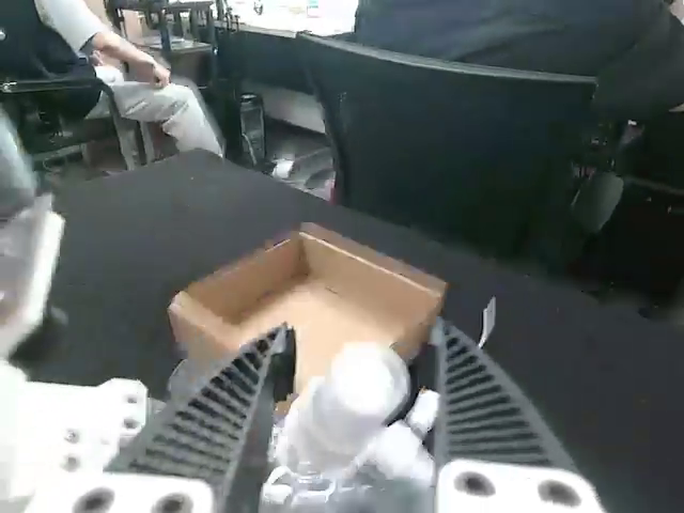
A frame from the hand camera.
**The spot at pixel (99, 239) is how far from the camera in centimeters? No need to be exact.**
46

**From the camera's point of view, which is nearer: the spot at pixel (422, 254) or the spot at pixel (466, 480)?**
spot at pixel (466, 480)

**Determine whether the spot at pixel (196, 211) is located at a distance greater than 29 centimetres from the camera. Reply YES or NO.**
YES

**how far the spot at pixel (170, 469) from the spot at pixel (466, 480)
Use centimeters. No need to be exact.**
5

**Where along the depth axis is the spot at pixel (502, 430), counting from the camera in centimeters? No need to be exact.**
9

